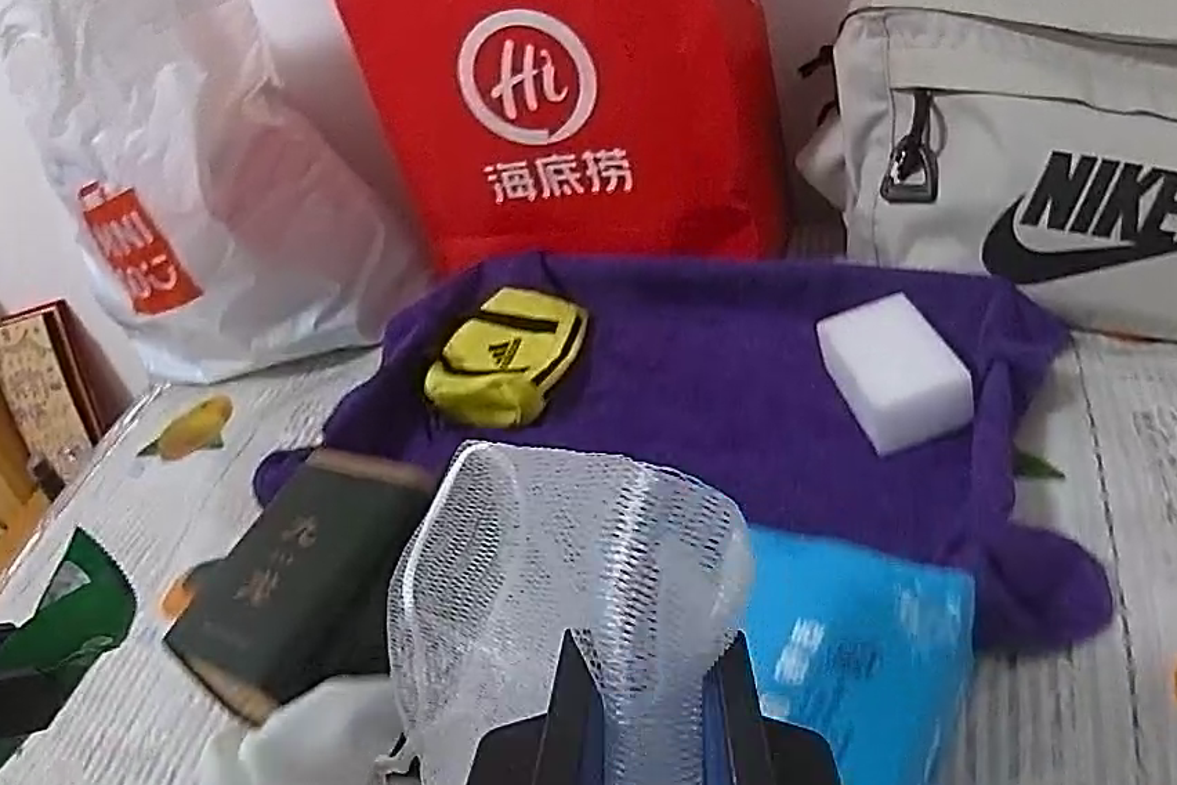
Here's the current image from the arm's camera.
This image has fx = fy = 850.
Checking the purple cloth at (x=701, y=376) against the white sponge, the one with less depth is the white sponge.
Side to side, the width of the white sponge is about six centimetres.
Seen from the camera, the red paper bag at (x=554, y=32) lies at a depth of forty-two centimetres.
